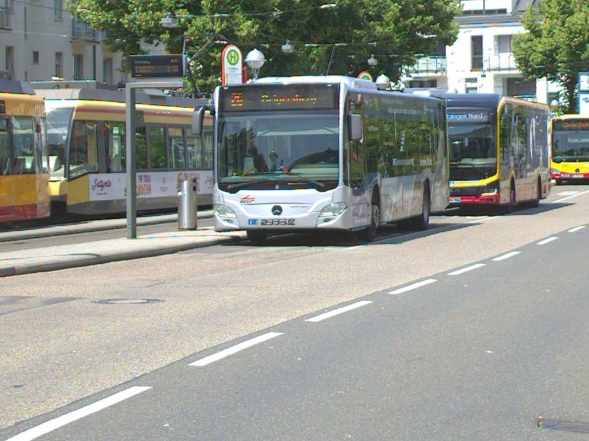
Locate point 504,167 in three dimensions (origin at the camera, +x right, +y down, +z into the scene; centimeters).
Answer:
(561, -142, 5654)

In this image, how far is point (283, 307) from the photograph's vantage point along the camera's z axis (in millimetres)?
22404

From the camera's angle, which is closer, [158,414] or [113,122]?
[158,414]

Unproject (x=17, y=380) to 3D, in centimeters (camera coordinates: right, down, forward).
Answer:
(-194, 111, 1490)

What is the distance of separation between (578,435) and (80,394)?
11.1ft

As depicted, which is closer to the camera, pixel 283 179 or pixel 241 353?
pixel 241 353

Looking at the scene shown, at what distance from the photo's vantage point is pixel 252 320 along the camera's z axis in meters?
20.4

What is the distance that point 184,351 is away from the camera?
17074 millimetres

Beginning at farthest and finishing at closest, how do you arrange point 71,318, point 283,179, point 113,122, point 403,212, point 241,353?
point 113,122 > point 403,212 > point 283,179 > point 71,318 > point 241,353

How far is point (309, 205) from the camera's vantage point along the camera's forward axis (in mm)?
37654

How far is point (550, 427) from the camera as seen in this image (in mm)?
12948

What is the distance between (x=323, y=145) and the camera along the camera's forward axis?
127ft

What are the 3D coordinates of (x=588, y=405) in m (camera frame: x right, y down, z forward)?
(1.92, 1.20, 13.85)

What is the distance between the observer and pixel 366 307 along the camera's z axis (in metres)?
22.3

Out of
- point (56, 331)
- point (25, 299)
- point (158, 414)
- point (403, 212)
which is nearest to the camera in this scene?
point (158, 414)

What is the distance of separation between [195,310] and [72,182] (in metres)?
29.0

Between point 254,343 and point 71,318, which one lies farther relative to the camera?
point 71,318

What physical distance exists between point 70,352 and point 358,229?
21.3 m

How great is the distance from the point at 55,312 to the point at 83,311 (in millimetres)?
280

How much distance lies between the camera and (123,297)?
23.5 metres

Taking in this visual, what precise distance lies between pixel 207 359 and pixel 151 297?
7181mm

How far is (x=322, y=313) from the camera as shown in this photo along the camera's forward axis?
21.2m

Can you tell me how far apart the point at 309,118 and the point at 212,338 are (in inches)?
779
